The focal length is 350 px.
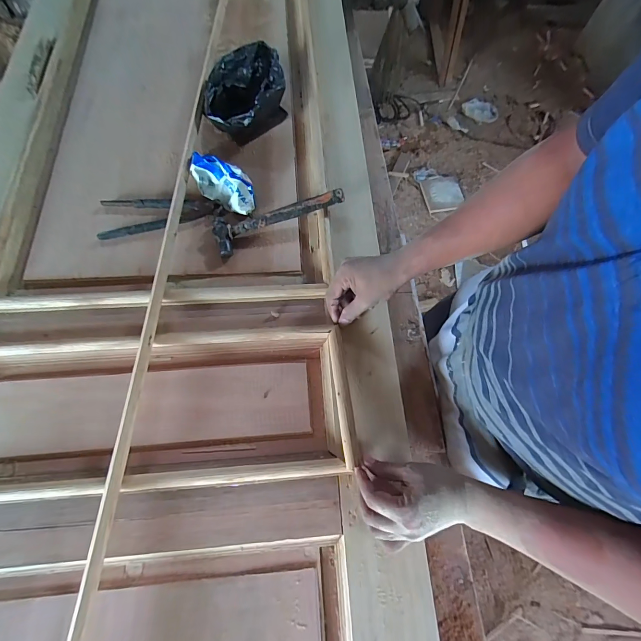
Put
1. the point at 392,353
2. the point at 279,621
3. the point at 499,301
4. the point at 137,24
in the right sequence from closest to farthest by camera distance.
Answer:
the point at 499,301 → the point at 279,621 → the point at 392,353 → the point at 137,24

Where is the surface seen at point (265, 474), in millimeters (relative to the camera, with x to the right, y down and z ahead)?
(-75, 212, 472)

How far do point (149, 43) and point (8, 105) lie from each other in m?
0.388

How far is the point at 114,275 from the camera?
60.7 centimetres

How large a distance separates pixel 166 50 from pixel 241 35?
0.207 m

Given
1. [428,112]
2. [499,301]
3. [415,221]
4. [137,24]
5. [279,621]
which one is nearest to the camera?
[499,301]

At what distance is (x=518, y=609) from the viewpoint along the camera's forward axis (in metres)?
1.177

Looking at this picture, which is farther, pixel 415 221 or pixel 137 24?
pixel 415 221

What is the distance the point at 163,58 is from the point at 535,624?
2.104m

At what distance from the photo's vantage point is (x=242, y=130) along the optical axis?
29.15 inches

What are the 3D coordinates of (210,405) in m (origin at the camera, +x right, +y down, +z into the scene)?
(-0.168, 0.129, 0.524)

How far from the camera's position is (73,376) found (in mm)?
535

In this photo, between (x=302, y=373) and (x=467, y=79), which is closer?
(x=302, y=373)

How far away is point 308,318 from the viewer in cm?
58.1

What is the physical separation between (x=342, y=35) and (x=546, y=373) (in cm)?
105.7

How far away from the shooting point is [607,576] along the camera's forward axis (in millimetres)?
323

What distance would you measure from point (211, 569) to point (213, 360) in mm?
284

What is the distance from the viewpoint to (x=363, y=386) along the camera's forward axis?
1.771 feet

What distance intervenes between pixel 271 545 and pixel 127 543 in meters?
0.187

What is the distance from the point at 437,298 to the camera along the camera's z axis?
1568 mm

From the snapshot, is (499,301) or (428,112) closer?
(499,301)

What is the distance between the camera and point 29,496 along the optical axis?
1.486ft

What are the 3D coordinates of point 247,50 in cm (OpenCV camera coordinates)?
(-15.1, -55.8, 72.3)
